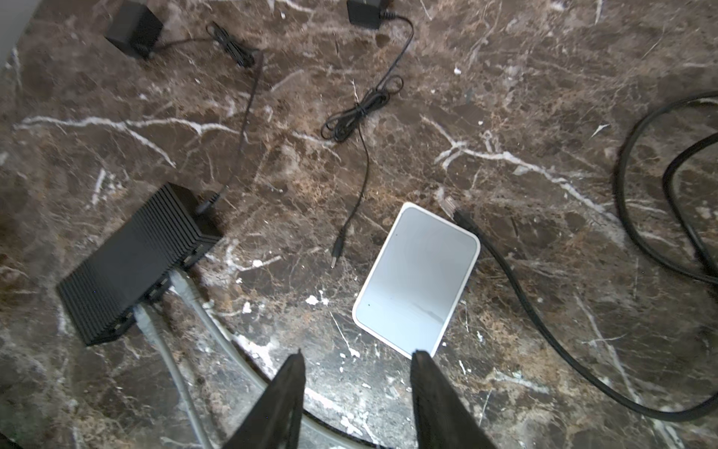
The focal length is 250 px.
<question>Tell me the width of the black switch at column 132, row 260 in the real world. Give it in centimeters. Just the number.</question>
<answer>6.9</answer>
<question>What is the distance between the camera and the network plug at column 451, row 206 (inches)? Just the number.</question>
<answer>9.0</answer>
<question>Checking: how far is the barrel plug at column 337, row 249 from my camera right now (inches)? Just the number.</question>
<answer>9.2</answer>
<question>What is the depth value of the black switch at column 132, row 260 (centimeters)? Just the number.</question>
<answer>22.9</answer>
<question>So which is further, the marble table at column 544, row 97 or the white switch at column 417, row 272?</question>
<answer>marble table</answer>
